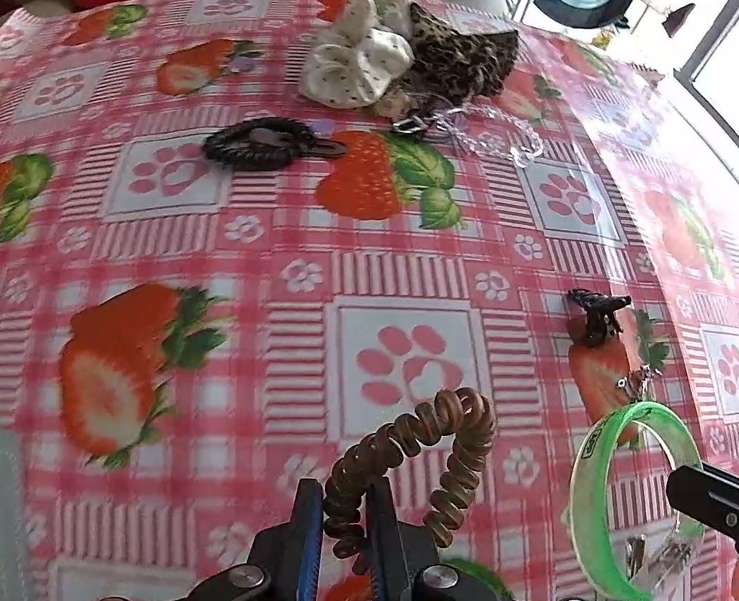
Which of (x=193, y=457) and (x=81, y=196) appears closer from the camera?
(x=193, y=457)

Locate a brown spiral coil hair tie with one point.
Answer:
(412, 461)

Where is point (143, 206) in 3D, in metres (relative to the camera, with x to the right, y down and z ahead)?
(-0.123, -0.056, 0.219)

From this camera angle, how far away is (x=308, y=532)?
0.291 feet

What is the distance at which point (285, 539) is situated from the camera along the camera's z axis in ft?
0.28

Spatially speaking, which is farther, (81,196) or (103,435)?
(81,196)

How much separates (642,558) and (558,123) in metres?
0.32

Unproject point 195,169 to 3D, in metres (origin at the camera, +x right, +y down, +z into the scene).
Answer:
(-0.099, -0.079, 0.236)

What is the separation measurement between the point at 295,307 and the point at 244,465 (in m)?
0.08

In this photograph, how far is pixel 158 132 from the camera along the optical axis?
25.0 cm

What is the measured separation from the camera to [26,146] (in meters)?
0.24

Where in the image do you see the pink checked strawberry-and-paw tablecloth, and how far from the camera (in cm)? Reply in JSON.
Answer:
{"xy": [213, 289], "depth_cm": 20.0}

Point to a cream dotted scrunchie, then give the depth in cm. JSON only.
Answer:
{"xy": [355, 68], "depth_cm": 25.9}

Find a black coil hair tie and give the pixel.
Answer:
(259,143)

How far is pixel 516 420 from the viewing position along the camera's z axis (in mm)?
194

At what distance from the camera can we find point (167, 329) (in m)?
0.19

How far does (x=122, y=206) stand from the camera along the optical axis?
0.22m

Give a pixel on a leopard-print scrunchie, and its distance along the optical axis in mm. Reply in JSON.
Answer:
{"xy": [454, 56], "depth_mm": 281}

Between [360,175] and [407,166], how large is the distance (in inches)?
1.21

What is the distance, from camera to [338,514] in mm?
110

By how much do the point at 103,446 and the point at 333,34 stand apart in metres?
0.30

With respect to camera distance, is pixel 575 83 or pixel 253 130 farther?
pixel 575 83
